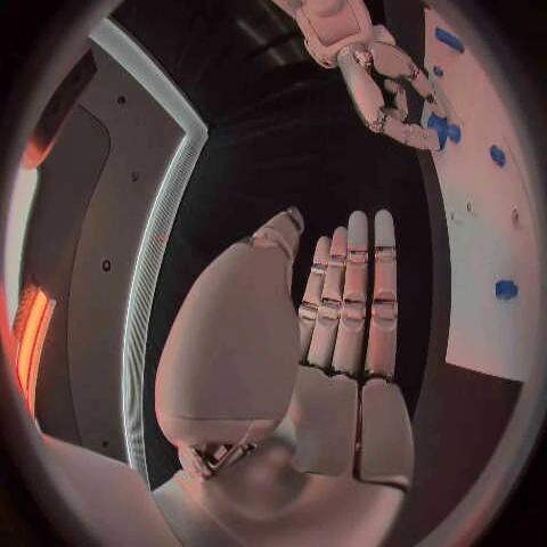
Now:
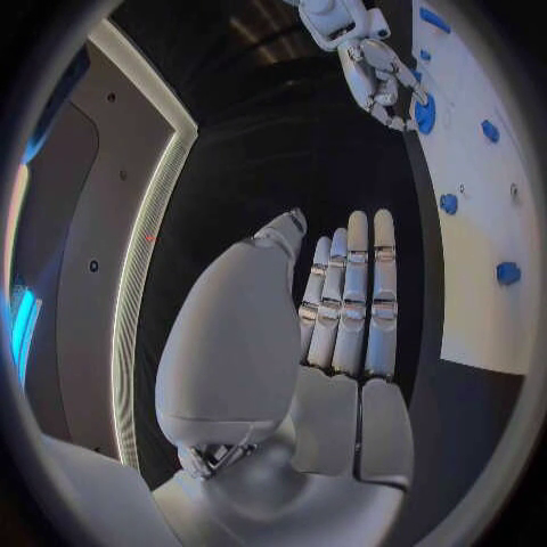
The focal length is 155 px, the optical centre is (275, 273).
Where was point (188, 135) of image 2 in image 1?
[198, 136]
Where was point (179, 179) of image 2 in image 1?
[190, 180]
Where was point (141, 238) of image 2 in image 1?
[153, 239]
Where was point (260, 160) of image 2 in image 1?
[271, 162]
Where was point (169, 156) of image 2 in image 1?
[179, 158]
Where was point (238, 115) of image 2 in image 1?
[248, 117]
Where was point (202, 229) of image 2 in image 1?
[213, 231]
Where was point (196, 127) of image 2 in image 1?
[206, 128]
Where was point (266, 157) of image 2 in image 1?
[276, 160]
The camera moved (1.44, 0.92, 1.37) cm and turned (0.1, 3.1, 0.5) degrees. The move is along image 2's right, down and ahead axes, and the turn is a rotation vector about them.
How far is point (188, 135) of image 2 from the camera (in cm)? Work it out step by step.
In image 1: (198, 136)
Lens distortion: too large to triangulate
Estimated depth: about 123.0 cm
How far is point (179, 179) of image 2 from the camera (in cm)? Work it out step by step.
In image 1: (190, 180)
Lens distortion: too large to triangulate
Estimated depth: about 120.2 cm
